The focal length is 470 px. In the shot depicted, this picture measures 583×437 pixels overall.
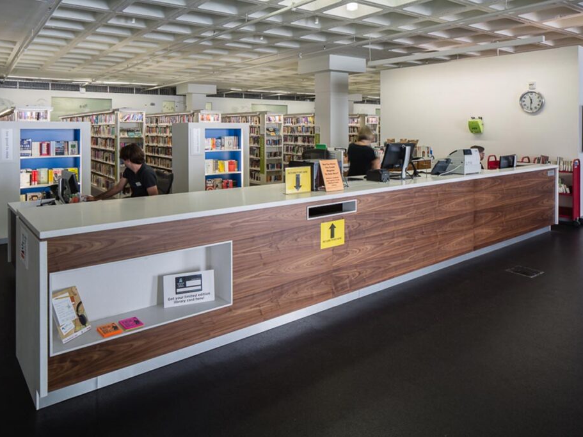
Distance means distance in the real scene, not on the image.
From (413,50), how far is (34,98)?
15.7 metres

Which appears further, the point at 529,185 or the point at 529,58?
the point at 529,58

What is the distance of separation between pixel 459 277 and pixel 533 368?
2.03m

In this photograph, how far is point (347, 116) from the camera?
40.9 ft

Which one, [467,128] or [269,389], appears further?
[467,128]

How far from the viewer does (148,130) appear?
42.4ft

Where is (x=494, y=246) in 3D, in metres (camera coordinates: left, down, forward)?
(-2.68, 0.37, 6.21)

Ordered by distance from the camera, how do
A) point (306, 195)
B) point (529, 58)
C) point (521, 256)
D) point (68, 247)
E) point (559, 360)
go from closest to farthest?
point (68, 247) → point (559, 360) → point (306, 195) → point (521, 256) → point (529, 58)

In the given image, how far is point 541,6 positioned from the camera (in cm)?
726

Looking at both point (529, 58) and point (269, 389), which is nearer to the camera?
point (269, 389)

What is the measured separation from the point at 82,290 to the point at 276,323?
148 centimetres

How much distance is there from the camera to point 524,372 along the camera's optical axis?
302 centimetres

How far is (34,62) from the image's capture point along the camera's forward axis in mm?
13509

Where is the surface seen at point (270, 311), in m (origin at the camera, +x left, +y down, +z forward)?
(0.16, 0.71, 3.61)

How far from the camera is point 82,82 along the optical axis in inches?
731

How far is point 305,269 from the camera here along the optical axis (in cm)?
382

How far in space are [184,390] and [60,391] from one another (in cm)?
70

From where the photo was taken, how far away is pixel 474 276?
16.8 feet

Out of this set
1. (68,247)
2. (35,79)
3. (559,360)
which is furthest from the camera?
(35,79)

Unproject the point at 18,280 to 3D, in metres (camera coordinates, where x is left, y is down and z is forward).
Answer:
(1.79, 0.41, 3.06)

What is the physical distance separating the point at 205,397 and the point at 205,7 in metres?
6.67

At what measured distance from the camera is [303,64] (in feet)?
40.8

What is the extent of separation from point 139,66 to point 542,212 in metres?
11.9
